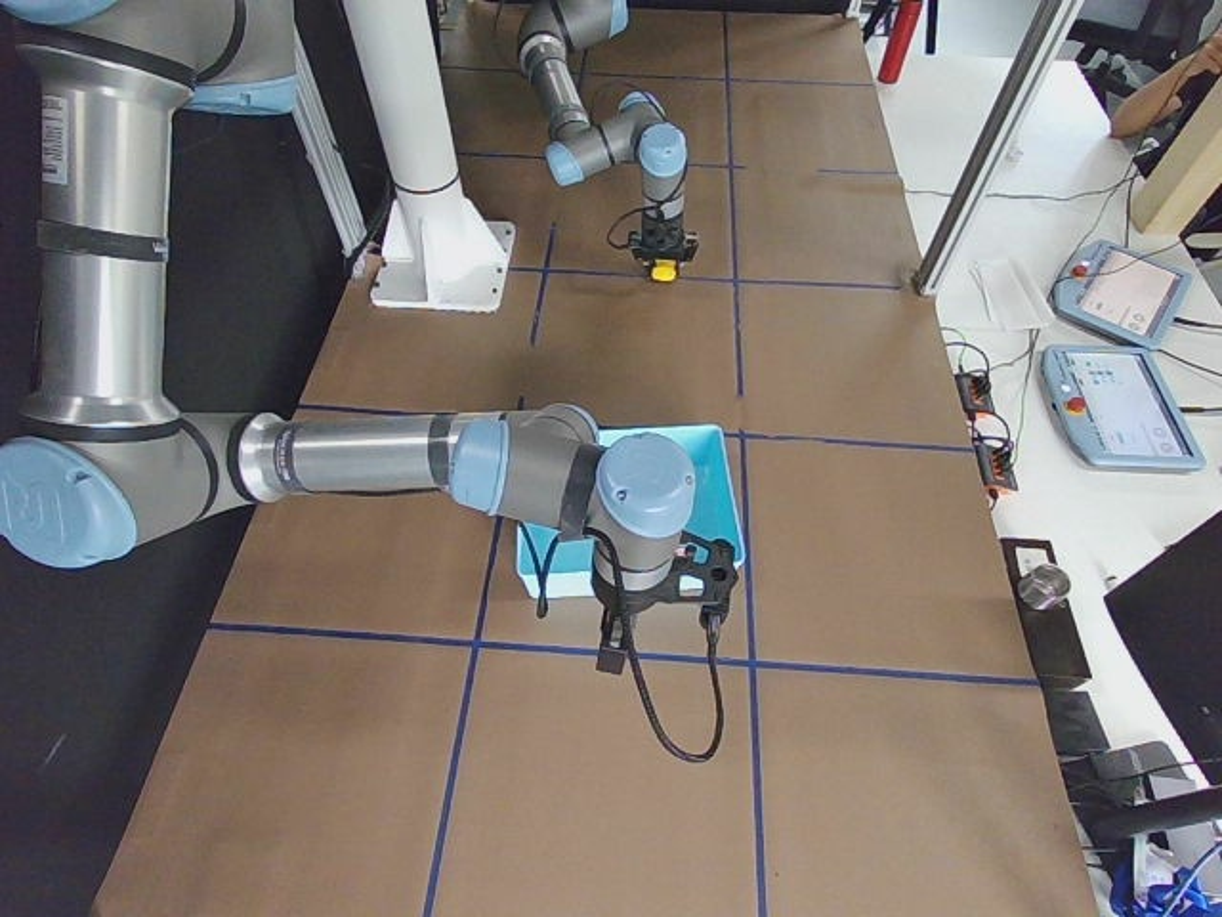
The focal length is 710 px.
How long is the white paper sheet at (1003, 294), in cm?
22.3
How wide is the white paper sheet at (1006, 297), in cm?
11.4
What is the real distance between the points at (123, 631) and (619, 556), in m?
0.83
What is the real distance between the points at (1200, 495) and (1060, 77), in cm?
152.1
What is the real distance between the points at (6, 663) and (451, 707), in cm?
50.6
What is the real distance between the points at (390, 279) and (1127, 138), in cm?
197.8
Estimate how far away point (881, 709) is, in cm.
97.2
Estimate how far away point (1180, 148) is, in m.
1.61
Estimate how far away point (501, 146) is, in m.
1.74
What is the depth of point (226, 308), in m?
1.17
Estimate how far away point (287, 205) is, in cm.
137.7
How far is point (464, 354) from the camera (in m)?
1.34
